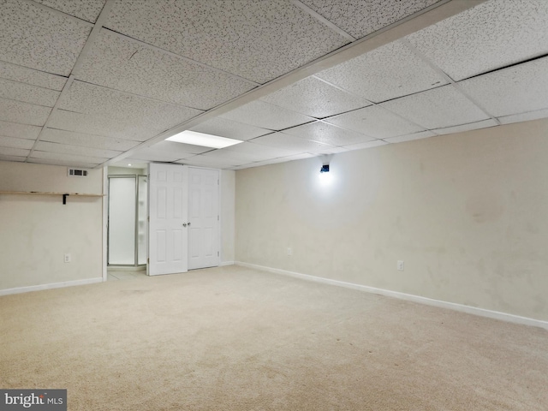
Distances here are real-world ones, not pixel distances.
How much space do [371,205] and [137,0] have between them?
403 cm

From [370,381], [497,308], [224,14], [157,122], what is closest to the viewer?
[224,14]

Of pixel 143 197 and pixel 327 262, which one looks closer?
pixel 327 262

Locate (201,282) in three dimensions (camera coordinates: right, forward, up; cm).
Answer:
(-125, 534, -133)

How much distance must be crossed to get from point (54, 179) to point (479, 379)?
241 inches

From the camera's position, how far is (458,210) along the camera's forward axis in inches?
149

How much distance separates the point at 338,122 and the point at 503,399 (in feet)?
8.59

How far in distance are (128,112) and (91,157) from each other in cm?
240

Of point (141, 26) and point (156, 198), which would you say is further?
point (156, 198)

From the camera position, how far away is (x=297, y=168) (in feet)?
18.9

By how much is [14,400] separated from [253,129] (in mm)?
3005

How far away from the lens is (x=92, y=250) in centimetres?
544

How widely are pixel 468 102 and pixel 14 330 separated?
16.0 ft

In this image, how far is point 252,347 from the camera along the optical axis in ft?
9.04

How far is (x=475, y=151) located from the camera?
366 centimetres

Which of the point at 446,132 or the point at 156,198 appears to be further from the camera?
the point at 156,198

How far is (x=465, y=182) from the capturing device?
12.3 ft

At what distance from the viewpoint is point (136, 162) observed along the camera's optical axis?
19.3 ft

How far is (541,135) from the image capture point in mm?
3236

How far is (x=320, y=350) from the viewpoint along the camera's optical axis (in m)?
2.68

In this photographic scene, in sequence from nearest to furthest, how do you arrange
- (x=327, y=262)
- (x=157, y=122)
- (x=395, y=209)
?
(x=157, y=122)
(x=395, y=209)
(x=327, y=262)

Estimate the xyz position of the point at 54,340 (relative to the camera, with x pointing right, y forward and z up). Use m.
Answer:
(-2.06, 2.89, -1.27)

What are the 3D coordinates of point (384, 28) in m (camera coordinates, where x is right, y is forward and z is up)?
(0.51, 1.42, 0.81)
